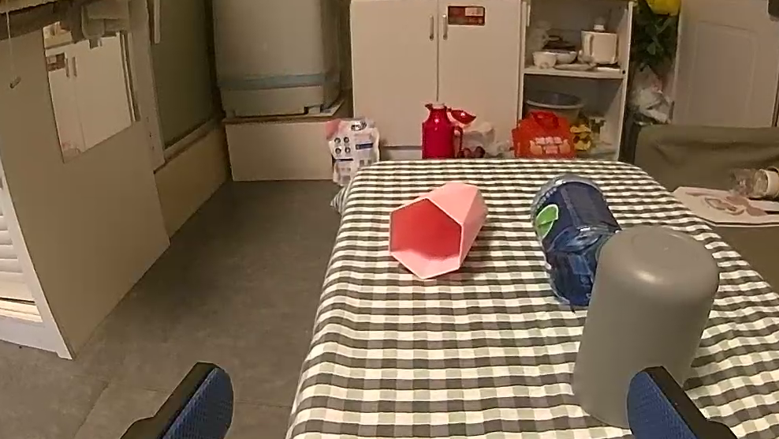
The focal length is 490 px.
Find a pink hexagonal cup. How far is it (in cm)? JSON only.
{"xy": [439, 232], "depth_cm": 40.8}
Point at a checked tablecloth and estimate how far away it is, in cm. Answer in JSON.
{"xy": [447, 402], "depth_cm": 27.5}
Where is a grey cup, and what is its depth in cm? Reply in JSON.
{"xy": [646, 319], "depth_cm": 22.0}
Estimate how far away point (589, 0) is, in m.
1.934
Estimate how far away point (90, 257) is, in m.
1.056
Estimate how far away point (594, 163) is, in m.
0.645
